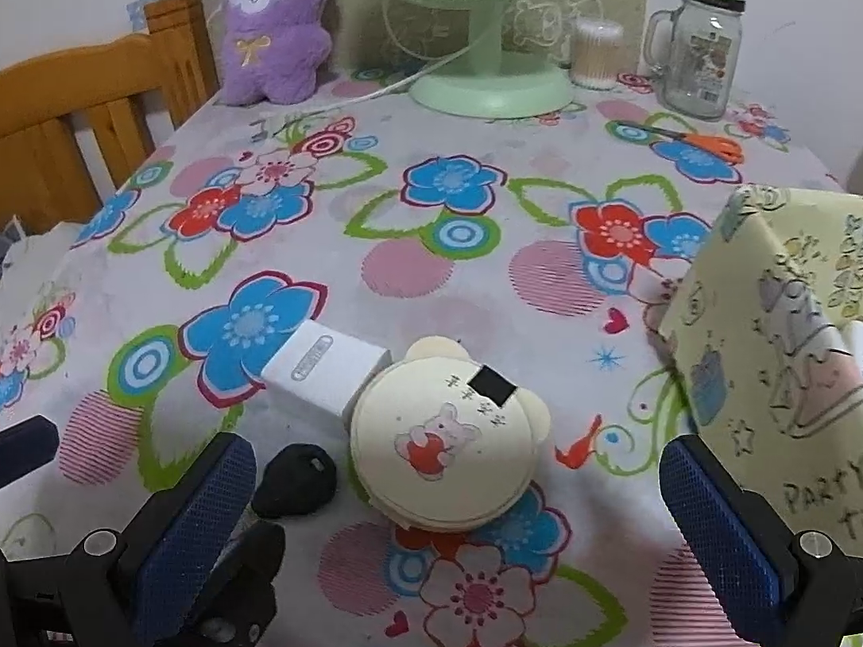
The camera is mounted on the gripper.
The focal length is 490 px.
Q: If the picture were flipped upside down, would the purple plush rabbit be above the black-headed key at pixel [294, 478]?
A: no
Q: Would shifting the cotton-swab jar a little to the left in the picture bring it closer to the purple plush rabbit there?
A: yes
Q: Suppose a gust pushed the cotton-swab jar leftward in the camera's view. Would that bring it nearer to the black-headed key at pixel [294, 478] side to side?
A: yes
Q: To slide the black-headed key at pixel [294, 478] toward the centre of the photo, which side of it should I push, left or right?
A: left
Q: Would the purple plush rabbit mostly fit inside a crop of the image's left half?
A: yes
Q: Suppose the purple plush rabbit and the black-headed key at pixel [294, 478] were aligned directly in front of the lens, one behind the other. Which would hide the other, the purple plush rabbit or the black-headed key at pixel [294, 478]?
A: the black-headed key
